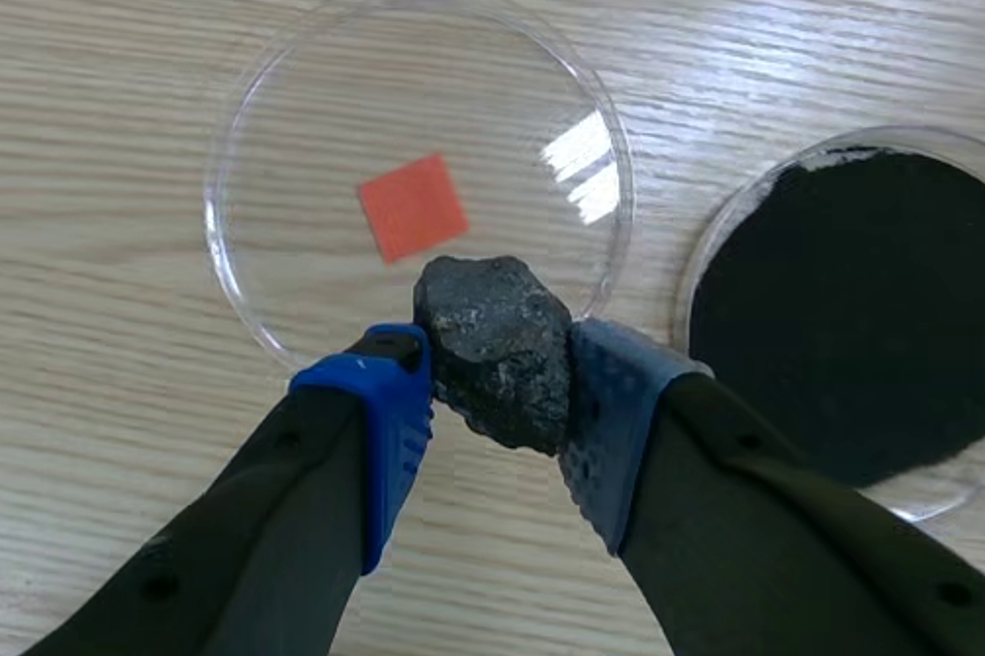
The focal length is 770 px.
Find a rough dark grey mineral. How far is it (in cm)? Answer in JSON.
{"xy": [494, 328], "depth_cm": 14.1}
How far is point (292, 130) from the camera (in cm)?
18.0
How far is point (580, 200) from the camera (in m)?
0.179
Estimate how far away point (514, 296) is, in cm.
14.4
